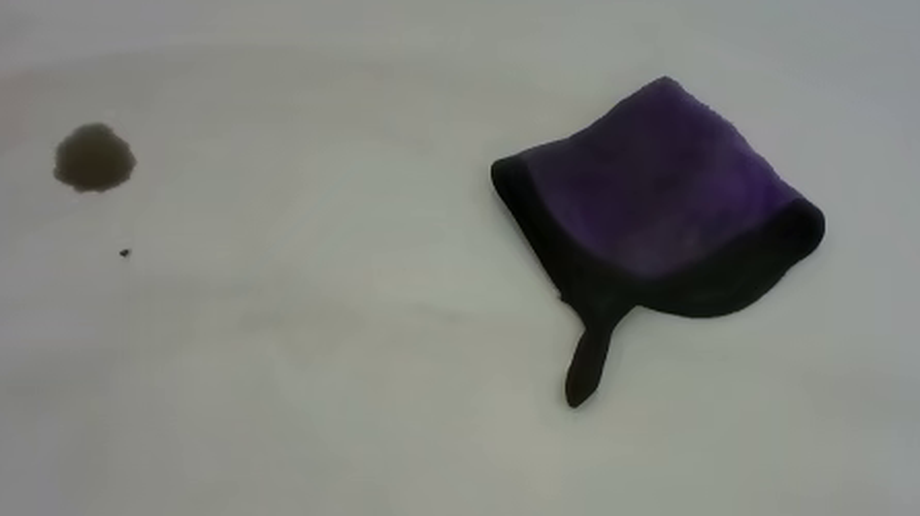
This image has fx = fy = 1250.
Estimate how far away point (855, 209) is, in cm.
59.6
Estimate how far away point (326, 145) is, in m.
0.605
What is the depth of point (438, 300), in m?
0.560
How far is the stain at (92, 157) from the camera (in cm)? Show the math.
True span: about 3.6 cm
Opposite edges: (56, 157), (135, 157)
Span in the image = 135 - 56 = 79 px
Depth = focal length * true span / span in the image = 1250 * 3.6 / 79 = 57.0 cm
